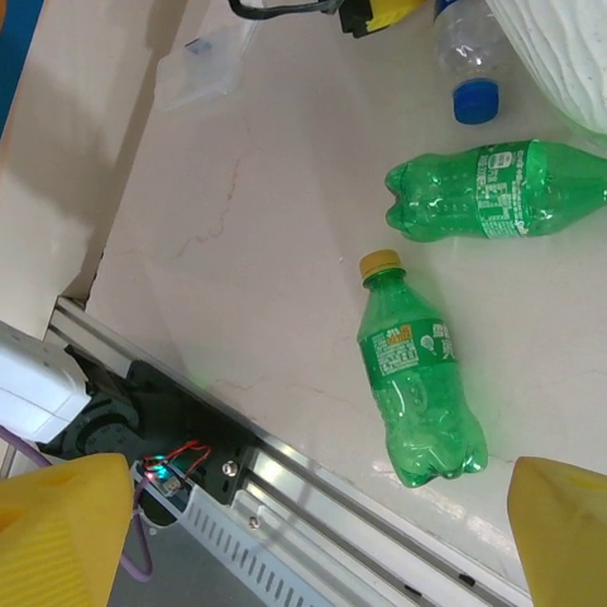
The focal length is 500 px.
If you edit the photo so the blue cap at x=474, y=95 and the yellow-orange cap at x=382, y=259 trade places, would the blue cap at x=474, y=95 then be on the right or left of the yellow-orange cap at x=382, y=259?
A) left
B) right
A)
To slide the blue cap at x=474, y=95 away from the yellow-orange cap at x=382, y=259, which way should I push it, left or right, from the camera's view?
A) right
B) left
A)
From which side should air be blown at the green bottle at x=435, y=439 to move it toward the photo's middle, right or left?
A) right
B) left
A)
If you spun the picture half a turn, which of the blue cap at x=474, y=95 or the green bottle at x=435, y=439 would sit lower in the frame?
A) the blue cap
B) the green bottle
A)
